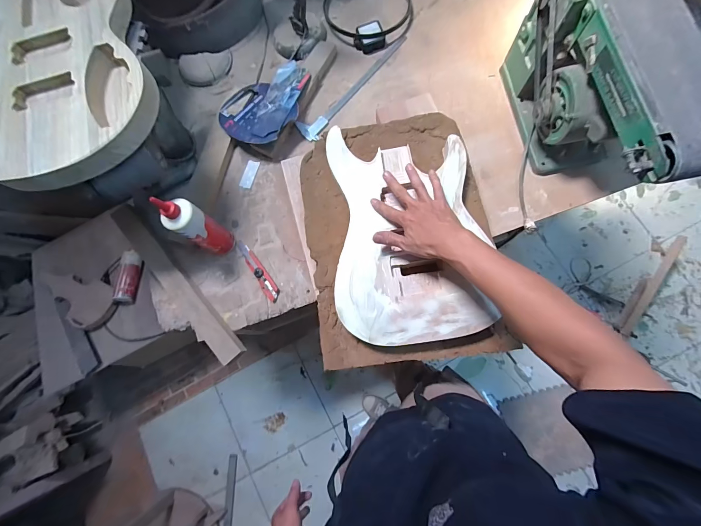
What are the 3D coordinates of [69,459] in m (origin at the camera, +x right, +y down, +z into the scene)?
(-1.051, 0.737, 1.175)

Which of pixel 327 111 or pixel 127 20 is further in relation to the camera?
pixel 327 111

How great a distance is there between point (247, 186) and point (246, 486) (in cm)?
122.5

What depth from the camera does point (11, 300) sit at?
1328 millimetres

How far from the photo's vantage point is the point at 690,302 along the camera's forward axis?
1292 mm

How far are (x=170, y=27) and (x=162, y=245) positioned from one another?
21.28 inches

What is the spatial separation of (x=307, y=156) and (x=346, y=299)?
32.8cm

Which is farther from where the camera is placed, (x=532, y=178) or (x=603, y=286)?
(x=603, y=286)

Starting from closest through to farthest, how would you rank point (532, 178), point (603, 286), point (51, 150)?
point (51, 150) < point (532, 178) < point (603, 286)

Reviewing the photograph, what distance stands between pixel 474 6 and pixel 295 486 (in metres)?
1.223

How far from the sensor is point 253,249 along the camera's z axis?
2.508 ft

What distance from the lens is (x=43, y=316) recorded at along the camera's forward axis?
116.3 centimetres

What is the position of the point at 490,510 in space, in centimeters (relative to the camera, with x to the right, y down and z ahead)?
(10.3, 18.1, 23.0)

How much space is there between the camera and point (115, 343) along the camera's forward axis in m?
1.109

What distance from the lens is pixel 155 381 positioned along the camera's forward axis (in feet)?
4.533

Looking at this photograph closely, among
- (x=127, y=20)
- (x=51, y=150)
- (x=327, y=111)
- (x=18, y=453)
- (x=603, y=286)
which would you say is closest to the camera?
(x=51, y=150)

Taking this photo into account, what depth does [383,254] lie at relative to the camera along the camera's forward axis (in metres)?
0.571

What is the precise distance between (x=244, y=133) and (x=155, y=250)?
1.184 ft

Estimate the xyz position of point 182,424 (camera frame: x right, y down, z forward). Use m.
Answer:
(-0.720, 0.693, 1.346)

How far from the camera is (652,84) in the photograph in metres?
0.463

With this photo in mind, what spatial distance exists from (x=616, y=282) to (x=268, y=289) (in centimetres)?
143.6

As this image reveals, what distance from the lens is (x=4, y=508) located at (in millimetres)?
948

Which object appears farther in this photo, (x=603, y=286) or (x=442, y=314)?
(x=603, y=286)
